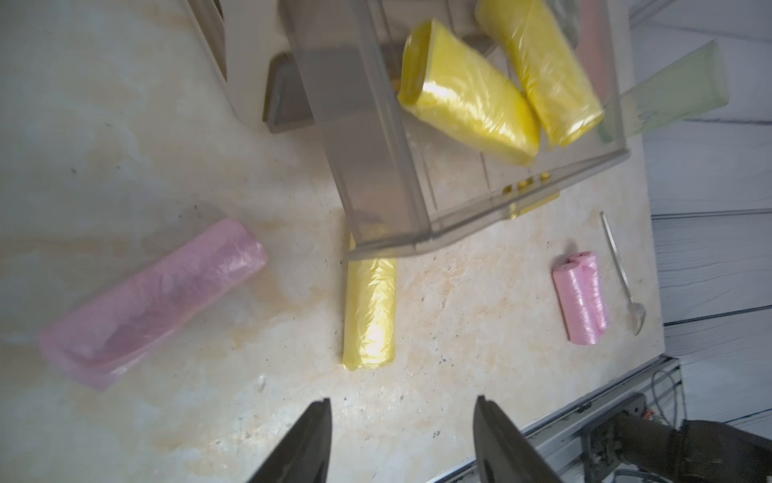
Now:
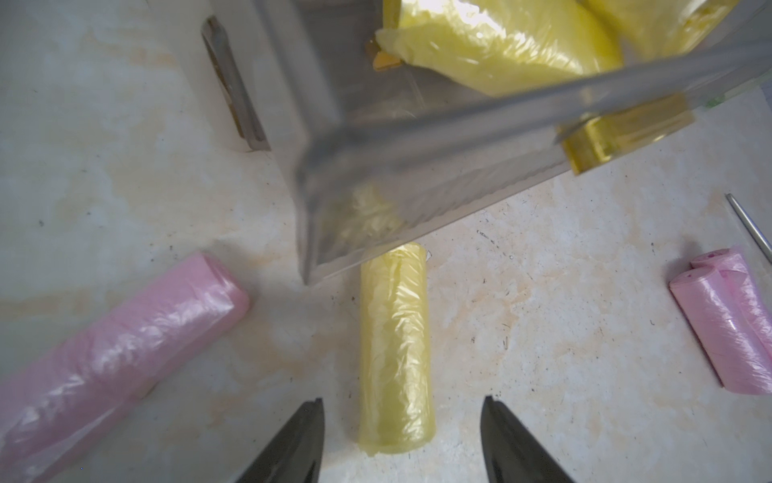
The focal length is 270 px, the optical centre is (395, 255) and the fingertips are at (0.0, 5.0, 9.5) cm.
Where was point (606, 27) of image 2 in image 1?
[533, 115]
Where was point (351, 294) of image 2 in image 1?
[339, 259]
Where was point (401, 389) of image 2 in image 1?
[376, 329]
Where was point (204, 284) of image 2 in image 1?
[243, 244]
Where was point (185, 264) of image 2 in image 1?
[224, 226]
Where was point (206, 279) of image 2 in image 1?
[244, 241]
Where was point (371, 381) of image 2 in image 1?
[356, 323]
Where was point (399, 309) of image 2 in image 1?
[379, 274]
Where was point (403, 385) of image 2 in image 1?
[378, 327]
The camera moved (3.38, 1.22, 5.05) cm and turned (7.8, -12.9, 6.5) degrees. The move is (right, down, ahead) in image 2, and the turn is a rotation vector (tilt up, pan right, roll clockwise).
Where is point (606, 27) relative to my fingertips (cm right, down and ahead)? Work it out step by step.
In image 1: (533, 115)
Lens distortion: small
With the camera's turn undone = (533, 115) rotated by (-7.8, 12.9, -6.5) degrees = (590, 124)
Shift in y = 124 - 27 = 97 px
Pixels from centre = 124 - 255 = -131 px
Depth = (focal length · move down - pixels from centre · move ahead) / shift = (270 · 1.22 - (-131) · 5.05) / 97 = (329.4 - (-661.55)) / 97 = 990.95 / 97 = 10.2 cm
Right of the camera ≈ 7.9 cm
Down from the camera ≈ -8.1 cm
Offset = (right, down, depth) - fingertips = (7.9, -8.1, 10.2) - (0.0, 5.0, 9.5) = (7.9, -13.1, 0.7) cm
Between the fingers? no
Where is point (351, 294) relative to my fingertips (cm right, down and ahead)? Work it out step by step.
In image 1: (339, 259)
Lens distortion: small
With the camera's turn undone = (339, 259) rotated by (-7.8, 12.9, -6.5) degrees = (403, 299)
Shift in x = 403 - 351 = 52 px
Pixels from centre = 403 - 395 = 8 px
Depth = (focal length · move right - pixels from centre · move ahead) / shift = (270 · 3.38 - 8 · 5.05) / 52 = (912.6 - 40.4) / 52 = 872.2 / 52 = 16.8 cm
Right of the camera = (x - centre x) · depth / focal length = (351 - 395) · 16.8 / 270 = -2.7 cm
Down from the camera = (y - centre y) · depth / focal length = (294 - 255) · 16.8 / 270 = 2.4 cm
Offset = (right, down, depth) - fingertips = (-2.7, 2.4, 16.8) - (0.0, 5.0, 9.5) = (-2.7, -2.6, 7.3) cm
Between the fingers? no
